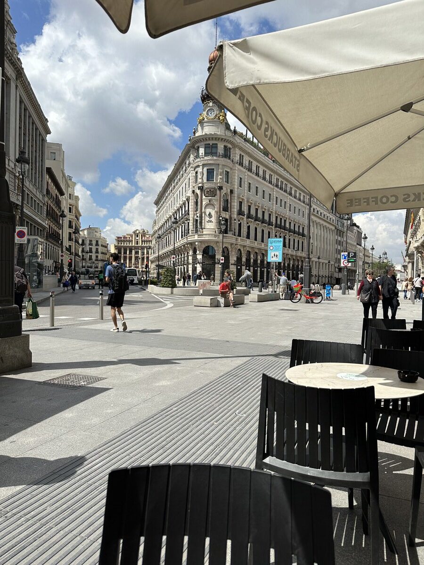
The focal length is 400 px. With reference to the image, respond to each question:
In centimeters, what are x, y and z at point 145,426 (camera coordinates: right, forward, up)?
(-63, 380, -137)

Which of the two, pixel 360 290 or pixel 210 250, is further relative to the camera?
pixel 210 250

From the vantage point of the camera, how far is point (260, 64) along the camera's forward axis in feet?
7.36

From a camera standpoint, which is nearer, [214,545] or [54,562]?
[214,545]

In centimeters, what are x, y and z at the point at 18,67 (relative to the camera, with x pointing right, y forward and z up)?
(-1815, 3756, 2022)

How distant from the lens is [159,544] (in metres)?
1.20

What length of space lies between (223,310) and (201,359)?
10.3 m

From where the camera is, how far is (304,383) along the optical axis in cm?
273

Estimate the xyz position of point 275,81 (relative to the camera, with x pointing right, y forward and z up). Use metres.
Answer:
(0.35, 2.19, 1.10)

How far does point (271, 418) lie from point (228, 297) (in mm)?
17100

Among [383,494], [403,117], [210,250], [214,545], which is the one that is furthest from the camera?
[210,250]

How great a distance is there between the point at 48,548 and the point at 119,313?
8.10 meters

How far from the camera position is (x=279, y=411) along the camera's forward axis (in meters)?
2.18

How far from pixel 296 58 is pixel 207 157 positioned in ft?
172

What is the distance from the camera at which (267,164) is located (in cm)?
6312

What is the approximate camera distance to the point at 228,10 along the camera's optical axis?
6.61ft

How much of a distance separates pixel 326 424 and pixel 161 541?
1.14 m

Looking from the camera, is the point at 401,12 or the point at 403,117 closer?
the point at 401,12

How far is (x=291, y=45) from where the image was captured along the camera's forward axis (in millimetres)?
2217

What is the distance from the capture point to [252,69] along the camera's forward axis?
2.23 meters

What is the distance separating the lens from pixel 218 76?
234 centimetres

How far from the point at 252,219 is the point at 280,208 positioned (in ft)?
39.4

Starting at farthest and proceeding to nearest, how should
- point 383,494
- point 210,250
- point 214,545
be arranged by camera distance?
1. point 210,250
2. point 383,494
3. point 214,545
